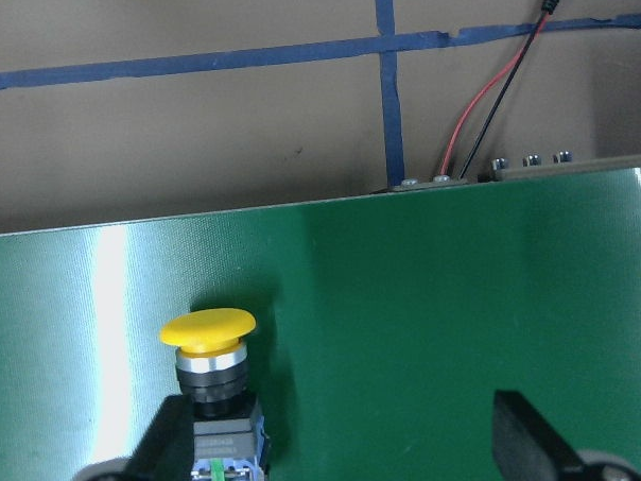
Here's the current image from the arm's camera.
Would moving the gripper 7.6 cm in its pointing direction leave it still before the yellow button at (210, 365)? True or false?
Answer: False.
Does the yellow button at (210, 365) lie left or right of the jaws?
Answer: left
